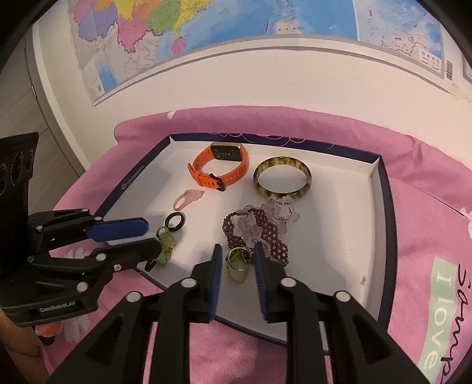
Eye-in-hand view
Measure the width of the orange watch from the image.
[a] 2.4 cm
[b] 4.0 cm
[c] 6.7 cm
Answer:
c
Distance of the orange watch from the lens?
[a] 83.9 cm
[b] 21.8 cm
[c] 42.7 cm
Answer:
b
